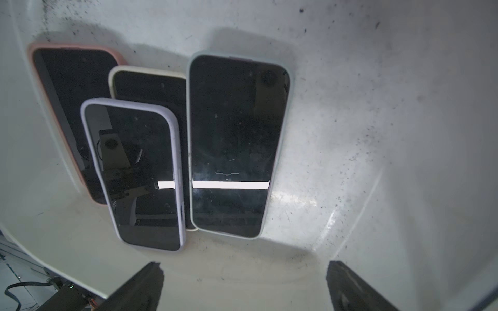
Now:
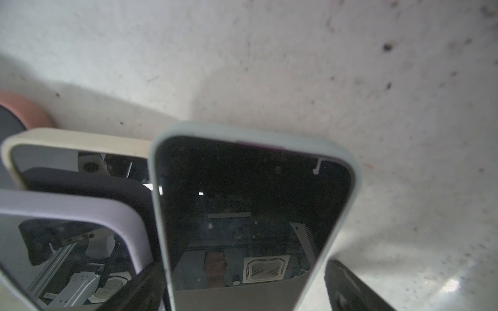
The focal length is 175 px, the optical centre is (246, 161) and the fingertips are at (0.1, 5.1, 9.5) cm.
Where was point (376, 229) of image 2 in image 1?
[314, 124]
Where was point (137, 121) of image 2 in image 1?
[177, 64]
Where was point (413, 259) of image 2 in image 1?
[339, 144]
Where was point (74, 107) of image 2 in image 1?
[143, 59]
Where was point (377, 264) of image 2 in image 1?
[320, 153]
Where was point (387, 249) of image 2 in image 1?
[323, 139]
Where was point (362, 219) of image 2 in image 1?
[305, 118]
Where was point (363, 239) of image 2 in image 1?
[308, 134]
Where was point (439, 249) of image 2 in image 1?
[351, 134]
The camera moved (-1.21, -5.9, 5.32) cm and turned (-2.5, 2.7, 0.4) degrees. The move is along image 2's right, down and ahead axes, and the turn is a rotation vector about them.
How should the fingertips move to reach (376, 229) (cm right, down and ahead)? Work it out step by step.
Same point in image 1: (314, 124)
Lens distortion: small, but non-square pixels can throw off triangulation
Estimated depth ~ 7.6 cm
Right of the camera ~ 5.7 cm
Down from the camera ~ 2.8 cm
Offset = (right, down, depth) - fingertips = (5.7, 2.8, 7.6) - (0.1, 5.1, 9.5) = (5.6, -2.3, -1.9) cm
Between the fingers? no
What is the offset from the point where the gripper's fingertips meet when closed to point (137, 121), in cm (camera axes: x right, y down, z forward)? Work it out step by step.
Same point in image 1: (177, 64)
Lens distortion: small, but non-square pixels can throw off triangulation
Estimated depth ~ 7.5 cm
Right of the camera = (x - centre x) * depth / focal length = (137 - 246) * 7.5 / 175 = -4.7 cm
Down from the camera = (y - centre y) * depth / focal length = (121 - 161) * 7.5 / 175 = -1.7 cm
Offset = (right, down, depth) - fingertips = (-4.7, -1.7, 7.5) - (0.1, 5.1, 9.5) = (-4.8, -6.8, -2.0) cm
Between the fingers? no
